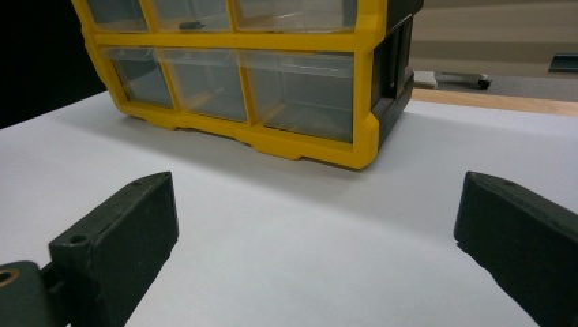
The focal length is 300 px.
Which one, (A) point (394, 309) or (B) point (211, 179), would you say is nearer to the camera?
(A) point (394, 309)

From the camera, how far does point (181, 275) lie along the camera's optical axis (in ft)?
0.653

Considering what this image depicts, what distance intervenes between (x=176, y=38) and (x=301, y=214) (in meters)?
0.225

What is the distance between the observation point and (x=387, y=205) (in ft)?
0.766

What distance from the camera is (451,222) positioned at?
211 mm

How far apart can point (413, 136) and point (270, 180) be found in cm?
16.0

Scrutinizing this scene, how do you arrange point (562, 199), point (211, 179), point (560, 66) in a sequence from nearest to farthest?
point (562, 199)
point (211, 179)
point (560, 66)

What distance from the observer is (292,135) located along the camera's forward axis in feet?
0.965

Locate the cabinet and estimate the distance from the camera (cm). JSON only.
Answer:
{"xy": [307, 139], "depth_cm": 28.5}

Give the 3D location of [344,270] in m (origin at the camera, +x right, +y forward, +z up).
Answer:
(0.036, 0.189, -0.069)

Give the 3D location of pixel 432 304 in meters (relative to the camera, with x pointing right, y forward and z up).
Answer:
(0.080, 0.164, -0.079)

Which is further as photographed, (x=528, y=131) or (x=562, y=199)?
(x=528, y=131)

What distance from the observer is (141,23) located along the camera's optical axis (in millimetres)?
334

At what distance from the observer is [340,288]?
0.588 ft

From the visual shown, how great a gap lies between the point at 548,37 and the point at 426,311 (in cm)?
138.4

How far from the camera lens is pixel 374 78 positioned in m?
0.237

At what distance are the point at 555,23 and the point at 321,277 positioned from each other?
1397mm

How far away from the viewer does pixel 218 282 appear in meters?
0.192
